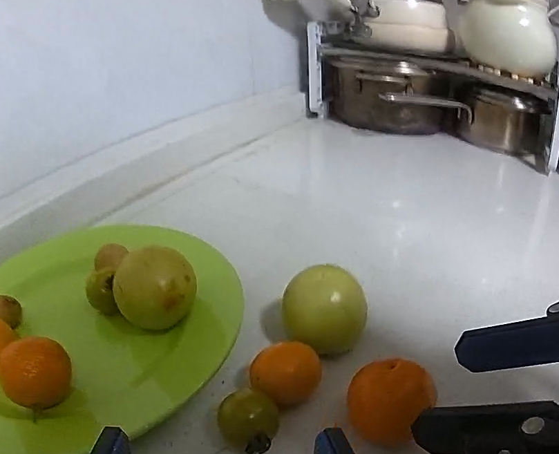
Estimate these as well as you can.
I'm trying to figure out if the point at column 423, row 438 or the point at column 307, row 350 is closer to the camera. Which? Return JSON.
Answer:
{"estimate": "point at column 423, row 438"}
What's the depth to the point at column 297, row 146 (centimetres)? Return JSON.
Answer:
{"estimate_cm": 57.9}
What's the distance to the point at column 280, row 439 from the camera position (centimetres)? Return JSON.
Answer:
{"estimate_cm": 18.3}
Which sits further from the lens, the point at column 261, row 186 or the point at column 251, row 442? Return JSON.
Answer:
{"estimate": "point at column 261, row 186"}
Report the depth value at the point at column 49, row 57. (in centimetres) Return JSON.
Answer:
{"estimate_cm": 32.2}
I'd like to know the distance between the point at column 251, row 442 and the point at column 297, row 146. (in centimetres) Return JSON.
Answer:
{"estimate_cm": 46.3}
